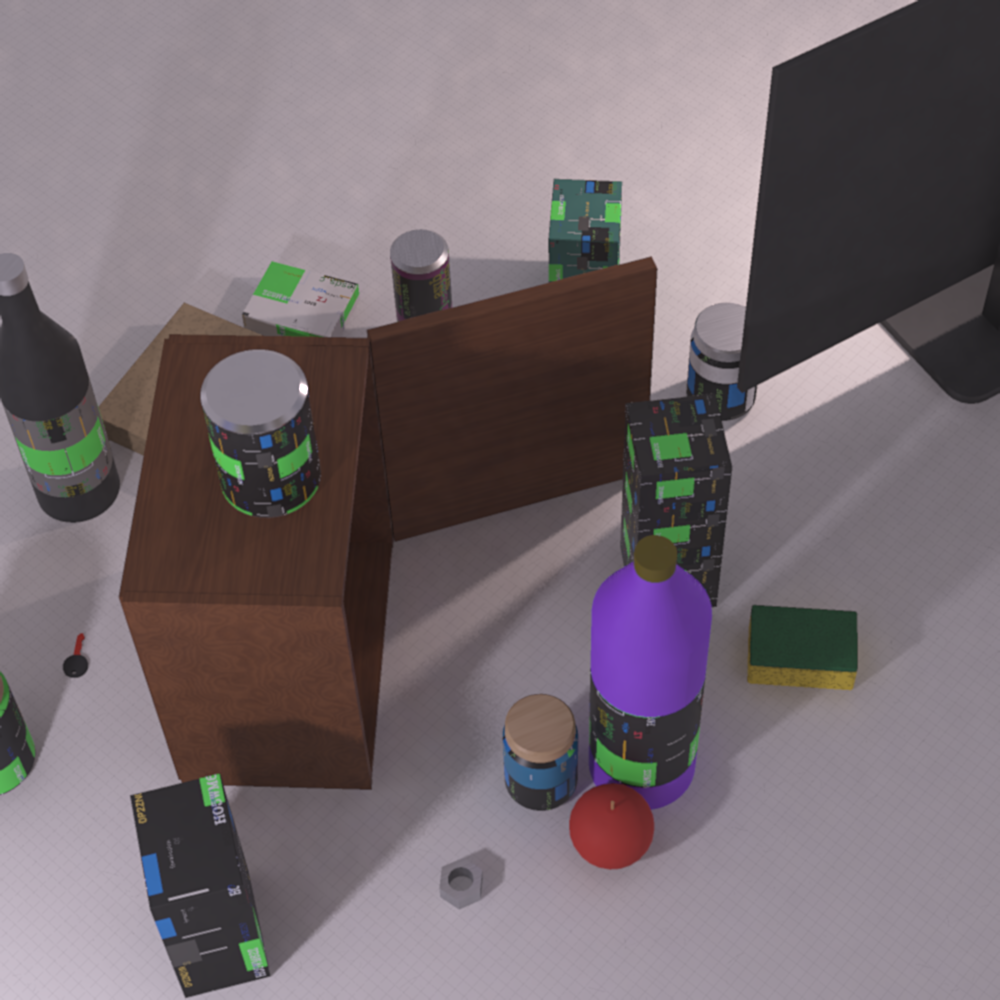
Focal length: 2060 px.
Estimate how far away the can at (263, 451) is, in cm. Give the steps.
True span ≈ 12.5 cm
Endpoints: (247, 351), (274, 516)
Span in the image = sqrt((274 - 247)^2 + (516 - 351)^2) = 167 px
Depth = focal length * true span / span in the image = 2060 * 12.5 / 167 = 154.2 cm
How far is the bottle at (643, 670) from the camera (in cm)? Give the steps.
True span ≈ 8.5 cm
Endpoints: (590, 665), (705, 677)
Span in the image = sqrt((705 - 590)^2 + (677 - 665)^2) = 116 px
Depth = focal length * true span / span in the image = 2060 * 8.5 / 116 = 150.9 cm
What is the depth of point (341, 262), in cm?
202.1
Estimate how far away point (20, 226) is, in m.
2.059
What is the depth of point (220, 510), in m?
1.510
